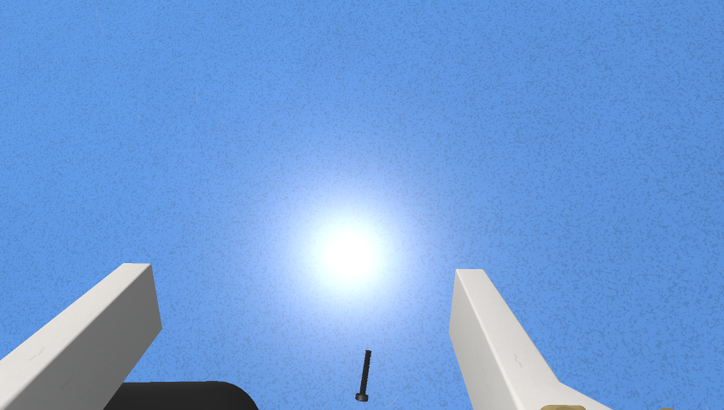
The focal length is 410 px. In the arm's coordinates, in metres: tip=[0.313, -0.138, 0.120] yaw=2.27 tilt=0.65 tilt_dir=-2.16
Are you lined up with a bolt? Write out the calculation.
Bolt: pixel (364, 379)
Going straight down, the gripper lands at: (365, 310)
Offset right in the image ~ 0.000 m
Offset up in the image ~ -0.030 m
Image right, in the arm's axes = (cos(yaw), sin(yaw)) = (cos(2.27), sin(2.27)) = (-0.644, 0.765)
Image up, in the arm's axes = (-sin(yaw), cos(yaw)) = (-0.765, -0.644)
Move = offset right * image right + offset up * image up = 0.000 * (-0.644, 0.765) + (-0.030) * (-0.765, -0.644) = (0.023, 0.019) m
Target = tip + move = (0.313, -0.138) + (0.023, 0.019) = (0.336, -0.119) m
Length of the move = sqrt(0.023**2 + 0.019**2) = 0.030 m
Lined up (within 0.02 m)? 0.030 >= 0.02, so no
